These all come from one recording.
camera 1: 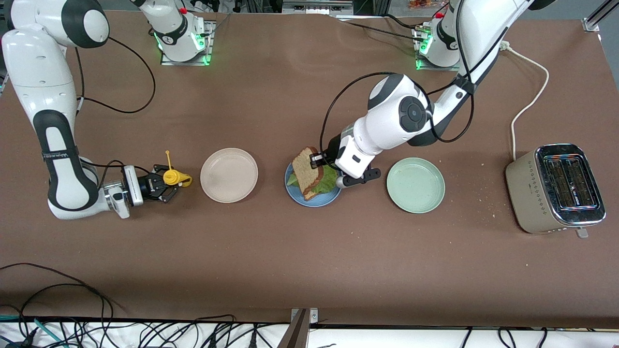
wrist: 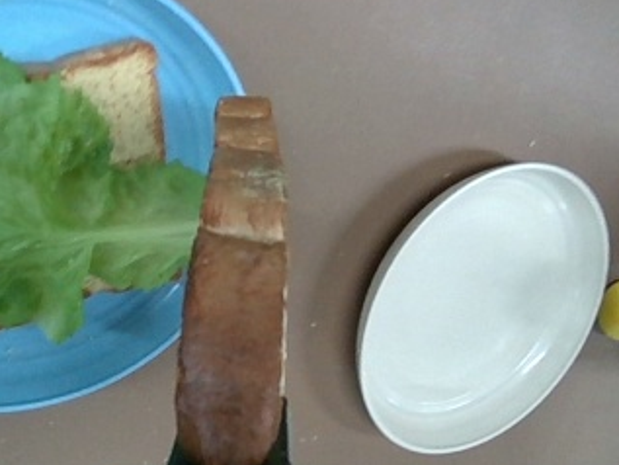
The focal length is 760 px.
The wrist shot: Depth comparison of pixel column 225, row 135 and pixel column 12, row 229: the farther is pixel column 12, row 229.
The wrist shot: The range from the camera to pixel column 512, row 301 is 529 mm.
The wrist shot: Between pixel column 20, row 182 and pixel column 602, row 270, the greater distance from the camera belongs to pixel column 602, row 270.
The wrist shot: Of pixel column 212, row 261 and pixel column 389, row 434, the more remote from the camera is pixel column 389, row 434.
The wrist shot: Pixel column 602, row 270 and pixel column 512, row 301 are 66 mm apart.
